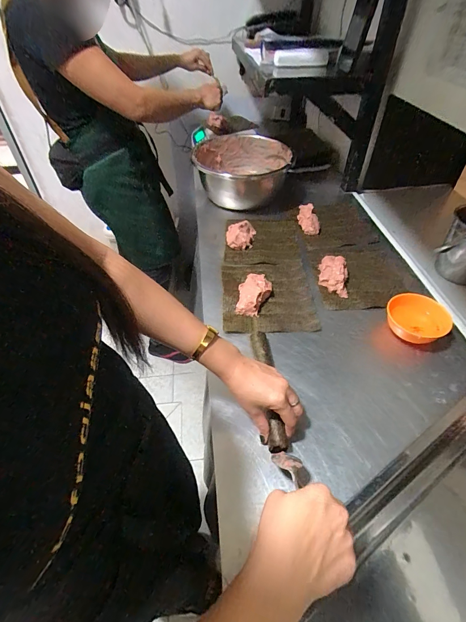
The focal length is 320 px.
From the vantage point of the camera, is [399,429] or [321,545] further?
[399,429]

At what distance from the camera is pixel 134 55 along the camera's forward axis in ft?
3.736

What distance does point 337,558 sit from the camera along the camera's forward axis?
0.260 m

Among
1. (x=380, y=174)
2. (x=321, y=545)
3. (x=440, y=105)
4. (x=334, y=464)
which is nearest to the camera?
(x=321, y=545)

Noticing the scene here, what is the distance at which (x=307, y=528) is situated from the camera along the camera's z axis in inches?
10.48

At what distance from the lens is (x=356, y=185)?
1026 millimetres

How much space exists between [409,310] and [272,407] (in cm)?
36.6

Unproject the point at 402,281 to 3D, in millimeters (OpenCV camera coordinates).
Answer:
(381, -67, 710)

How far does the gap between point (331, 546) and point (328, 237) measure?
2.338 ft

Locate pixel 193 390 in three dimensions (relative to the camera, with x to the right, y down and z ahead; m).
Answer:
(-0.183, 0.365, 1.445)

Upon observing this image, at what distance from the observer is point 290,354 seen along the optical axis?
1.885 ft

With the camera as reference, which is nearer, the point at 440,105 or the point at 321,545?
the point at 321,545

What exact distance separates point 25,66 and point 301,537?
120.0 centimetres

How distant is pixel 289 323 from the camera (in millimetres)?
628

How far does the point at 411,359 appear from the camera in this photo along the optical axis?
1.852 ft

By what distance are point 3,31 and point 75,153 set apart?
0.999 ft

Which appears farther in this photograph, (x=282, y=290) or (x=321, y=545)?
(x=282, y=290)

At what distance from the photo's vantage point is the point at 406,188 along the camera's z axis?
1.004 m

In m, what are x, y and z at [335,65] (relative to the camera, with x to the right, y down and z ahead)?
(0.265, -0.636, 0.818)

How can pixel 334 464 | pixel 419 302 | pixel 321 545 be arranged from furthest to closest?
1. pixel 419 302
2. pixel 334 464
3. pixel 321 545

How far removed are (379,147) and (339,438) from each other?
84.4 centimetres

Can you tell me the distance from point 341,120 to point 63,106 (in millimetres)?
807

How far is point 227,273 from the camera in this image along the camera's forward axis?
731mm
